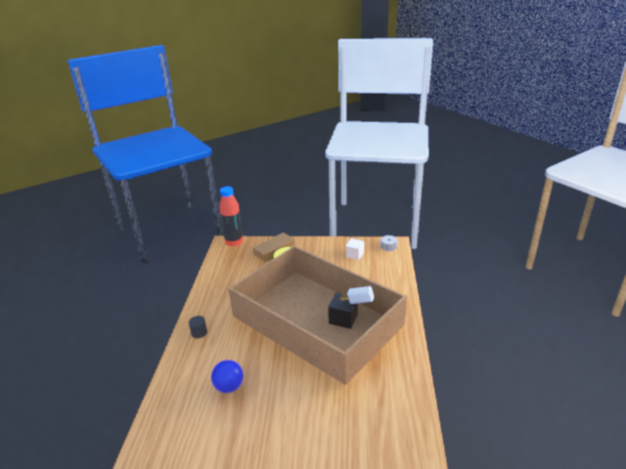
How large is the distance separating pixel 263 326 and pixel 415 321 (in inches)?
12.18

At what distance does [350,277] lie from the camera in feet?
3.469

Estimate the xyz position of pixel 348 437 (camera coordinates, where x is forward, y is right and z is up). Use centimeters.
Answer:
(80.3, 5.7, -32.6)

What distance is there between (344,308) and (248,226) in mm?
1629

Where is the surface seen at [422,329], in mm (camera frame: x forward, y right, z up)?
(1005, 219, -192)

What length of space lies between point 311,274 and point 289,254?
0.224 feet

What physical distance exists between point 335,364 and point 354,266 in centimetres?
35.2

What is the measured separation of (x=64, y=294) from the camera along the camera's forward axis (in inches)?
84.22

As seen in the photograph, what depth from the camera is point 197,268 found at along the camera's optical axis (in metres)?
2.266

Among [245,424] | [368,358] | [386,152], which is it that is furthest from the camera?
[386,152]

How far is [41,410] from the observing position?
5.328 ft

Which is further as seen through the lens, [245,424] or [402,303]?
[402,303]

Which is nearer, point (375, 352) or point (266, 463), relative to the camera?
point (266, 463)

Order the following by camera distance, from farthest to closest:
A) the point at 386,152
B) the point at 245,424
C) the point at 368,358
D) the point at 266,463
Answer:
the point at 386,152
the point at 368,358
the point at 245,424
the point at 266,463

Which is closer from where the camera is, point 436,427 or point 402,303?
point 436,427

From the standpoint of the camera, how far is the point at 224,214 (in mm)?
1243

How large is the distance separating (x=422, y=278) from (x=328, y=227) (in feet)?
1.953

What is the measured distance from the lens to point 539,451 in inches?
56.40

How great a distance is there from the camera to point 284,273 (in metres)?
1.145

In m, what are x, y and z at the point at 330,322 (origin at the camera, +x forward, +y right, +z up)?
(1.021, 0.035, -0.181)

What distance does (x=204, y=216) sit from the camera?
266.5cm

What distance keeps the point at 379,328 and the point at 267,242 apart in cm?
43.6

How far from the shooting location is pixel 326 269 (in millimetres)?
1100
